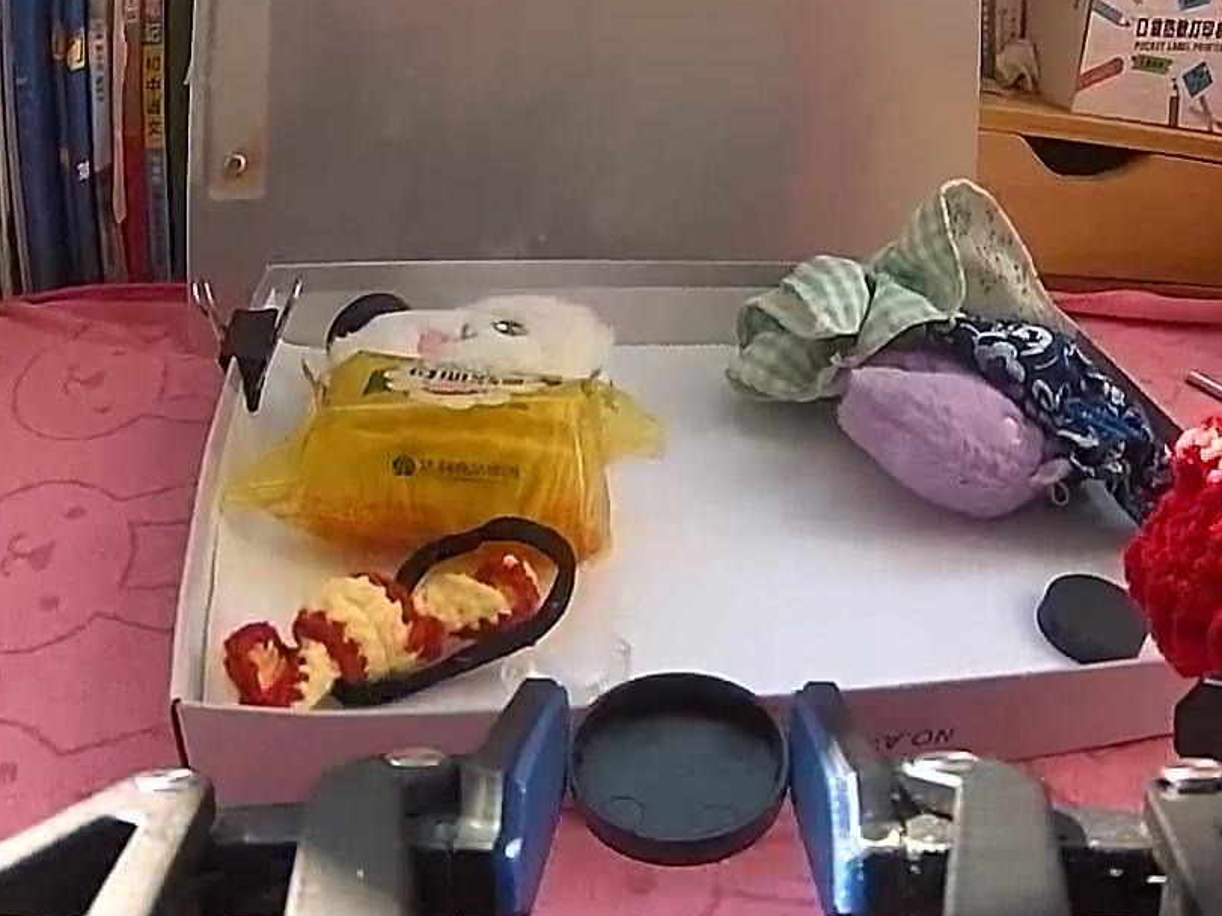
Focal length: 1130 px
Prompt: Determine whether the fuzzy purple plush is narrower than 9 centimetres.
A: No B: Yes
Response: B

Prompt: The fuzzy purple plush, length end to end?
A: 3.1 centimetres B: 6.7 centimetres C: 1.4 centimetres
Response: B

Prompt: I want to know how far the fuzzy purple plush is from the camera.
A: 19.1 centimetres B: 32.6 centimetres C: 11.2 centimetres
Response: B

